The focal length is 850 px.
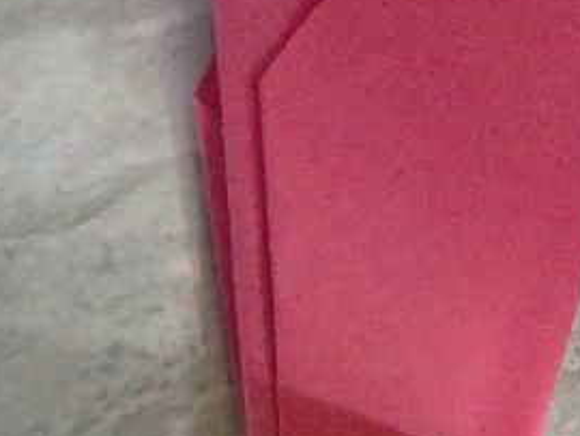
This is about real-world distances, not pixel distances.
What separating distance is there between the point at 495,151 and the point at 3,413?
0.048m

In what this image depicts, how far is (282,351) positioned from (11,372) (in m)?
0.021

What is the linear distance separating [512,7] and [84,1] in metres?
0.039

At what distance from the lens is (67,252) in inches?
2.52

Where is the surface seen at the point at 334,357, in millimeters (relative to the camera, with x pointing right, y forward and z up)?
(4, 76, -12)

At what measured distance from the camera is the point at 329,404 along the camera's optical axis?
0.252 ft

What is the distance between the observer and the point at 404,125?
0.241 ft

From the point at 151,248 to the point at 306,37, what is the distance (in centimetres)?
2.0

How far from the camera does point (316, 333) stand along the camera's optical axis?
7.4 centimetres

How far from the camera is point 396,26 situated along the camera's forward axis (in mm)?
71

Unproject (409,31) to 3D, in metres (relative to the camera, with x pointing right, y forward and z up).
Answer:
(0.010, 0.071, 0.016)

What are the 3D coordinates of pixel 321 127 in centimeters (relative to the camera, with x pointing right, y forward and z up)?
(0.3, 6.9, 0.7)

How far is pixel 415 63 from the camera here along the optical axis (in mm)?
73

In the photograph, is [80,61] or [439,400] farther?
[439,400]

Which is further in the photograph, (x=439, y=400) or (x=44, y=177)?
(x=439, y=400)

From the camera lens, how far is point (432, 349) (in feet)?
0.270

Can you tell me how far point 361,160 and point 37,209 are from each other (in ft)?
0.084

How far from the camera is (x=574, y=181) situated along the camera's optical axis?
0.293ft

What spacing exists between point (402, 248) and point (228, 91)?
2.3 cm

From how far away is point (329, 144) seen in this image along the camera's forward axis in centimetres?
7.0
